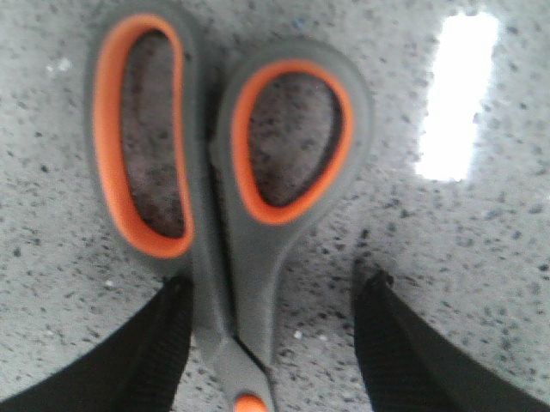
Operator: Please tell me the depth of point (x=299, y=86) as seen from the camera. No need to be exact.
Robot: 0.11 m
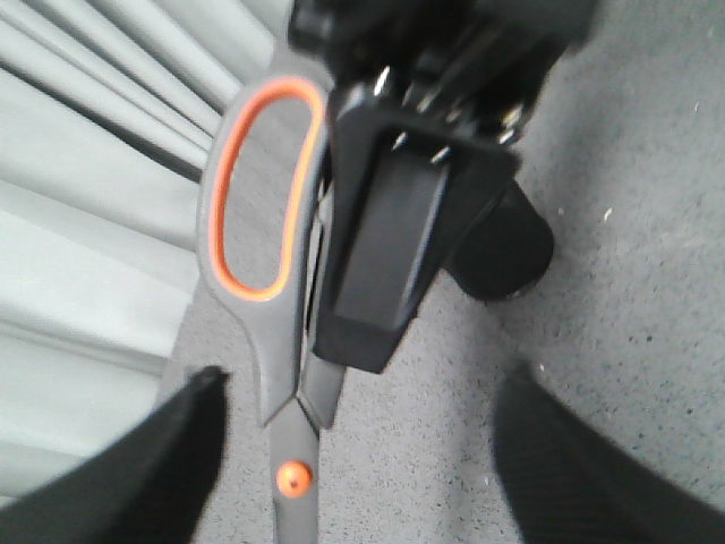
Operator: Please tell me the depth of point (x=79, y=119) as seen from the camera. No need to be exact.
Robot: 0.59 m
